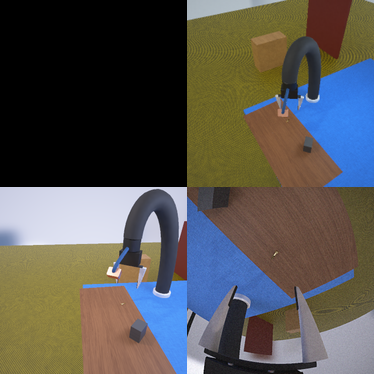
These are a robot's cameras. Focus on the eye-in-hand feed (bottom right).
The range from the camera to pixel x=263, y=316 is 220.2cm.
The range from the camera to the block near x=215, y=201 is 9.0cm.
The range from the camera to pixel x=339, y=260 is 22.6cm.
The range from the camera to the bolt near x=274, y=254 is 21.5cm.
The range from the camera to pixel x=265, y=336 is 208.2cm.
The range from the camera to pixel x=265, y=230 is 18.1cm.
